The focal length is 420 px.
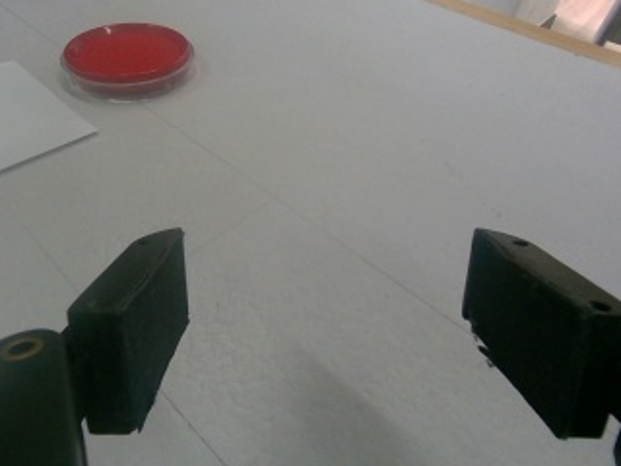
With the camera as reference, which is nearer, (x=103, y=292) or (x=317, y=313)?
(x=103, y=292)

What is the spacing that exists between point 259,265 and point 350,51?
211 millimetres

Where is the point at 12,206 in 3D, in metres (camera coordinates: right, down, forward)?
(-0.131, -0.011, 0.177)

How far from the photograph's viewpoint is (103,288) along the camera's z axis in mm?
69

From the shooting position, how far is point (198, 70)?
0.894 ft

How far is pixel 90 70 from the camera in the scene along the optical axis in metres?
0.234

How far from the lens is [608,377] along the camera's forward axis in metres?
0.070

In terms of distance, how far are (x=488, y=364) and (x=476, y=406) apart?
1.7cm

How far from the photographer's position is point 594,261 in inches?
7.58

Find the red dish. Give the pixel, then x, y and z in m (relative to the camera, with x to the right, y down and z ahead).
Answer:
(129, 53), at (-0.112, -0.111, 0.253)

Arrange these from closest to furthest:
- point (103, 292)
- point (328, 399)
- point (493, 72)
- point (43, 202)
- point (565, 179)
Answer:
point (103, 292), point (328, 399), point (43, 202), point (565, 179), point (493, 72)

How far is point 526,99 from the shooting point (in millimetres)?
289

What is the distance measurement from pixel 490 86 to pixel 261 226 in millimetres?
209

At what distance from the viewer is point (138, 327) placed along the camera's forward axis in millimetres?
69

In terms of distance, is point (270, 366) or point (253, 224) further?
point (253, 224)

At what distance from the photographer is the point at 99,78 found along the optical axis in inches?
9.11

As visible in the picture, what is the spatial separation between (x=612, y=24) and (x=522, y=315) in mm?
1731

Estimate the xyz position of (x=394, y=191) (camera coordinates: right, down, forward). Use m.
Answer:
(0.041, -0.021, 0.211)
